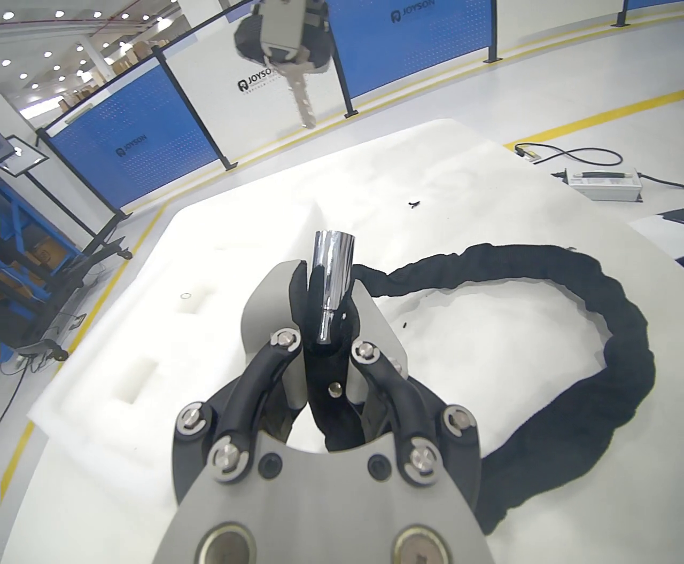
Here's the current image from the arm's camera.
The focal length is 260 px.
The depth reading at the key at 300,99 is 14.6cm.
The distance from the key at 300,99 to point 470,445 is 18.0cm.
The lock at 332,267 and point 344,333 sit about 2.9cm from each other.
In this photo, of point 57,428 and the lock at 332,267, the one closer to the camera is the lock at 332,267.
